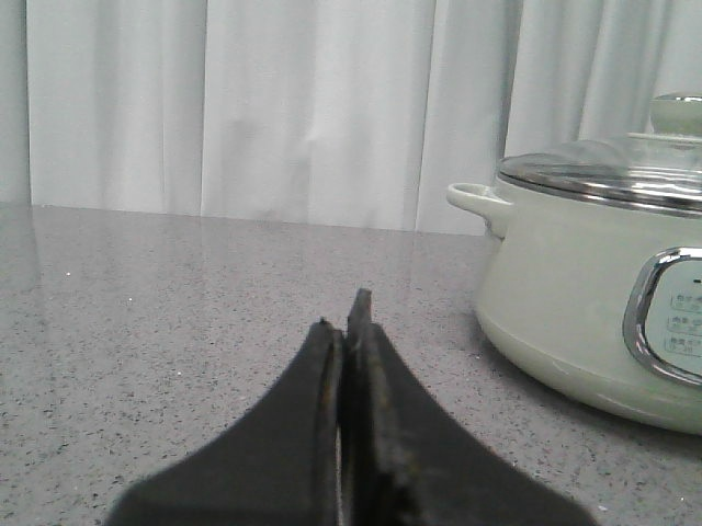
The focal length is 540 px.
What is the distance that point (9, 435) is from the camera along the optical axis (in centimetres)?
28.1

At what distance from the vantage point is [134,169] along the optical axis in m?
0.783

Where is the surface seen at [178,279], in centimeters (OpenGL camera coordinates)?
(-17.0, -4.0, -52.8)

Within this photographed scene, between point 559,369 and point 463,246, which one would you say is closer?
point 559,369

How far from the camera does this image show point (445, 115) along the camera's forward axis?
0.746 metres

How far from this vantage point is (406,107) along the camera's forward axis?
74.6 centimetres

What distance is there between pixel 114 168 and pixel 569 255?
2.209 ft

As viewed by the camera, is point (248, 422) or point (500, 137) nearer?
point (248, 422)

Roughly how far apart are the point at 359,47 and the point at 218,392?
1.774 ft

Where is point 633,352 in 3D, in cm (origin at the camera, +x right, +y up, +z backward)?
(15.2, -6.1, -29.2)

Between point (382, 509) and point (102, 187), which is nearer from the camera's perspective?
point (382, 509)

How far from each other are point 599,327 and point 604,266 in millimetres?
34

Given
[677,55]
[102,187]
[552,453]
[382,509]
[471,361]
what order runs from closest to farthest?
[382,509] < [552,453] < [471,361] < [677,55] < [102,187]

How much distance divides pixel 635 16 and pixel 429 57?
27.1 centimetres

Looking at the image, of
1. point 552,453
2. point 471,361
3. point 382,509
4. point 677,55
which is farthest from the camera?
point 677,55

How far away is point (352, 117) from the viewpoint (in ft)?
2.483

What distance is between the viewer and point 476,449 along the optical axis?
7.1cm

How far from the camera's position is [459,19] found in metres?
0.711

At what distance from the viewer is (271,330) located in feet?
1.401

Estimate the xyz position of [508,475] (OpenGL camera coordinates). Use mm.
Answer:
(19, -28, -65)

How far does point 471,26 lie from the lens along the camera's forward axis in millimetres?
715

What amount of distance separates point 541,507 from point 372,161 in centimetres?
72.8

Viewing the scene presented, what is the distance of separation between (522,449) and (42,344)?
1.067 feet
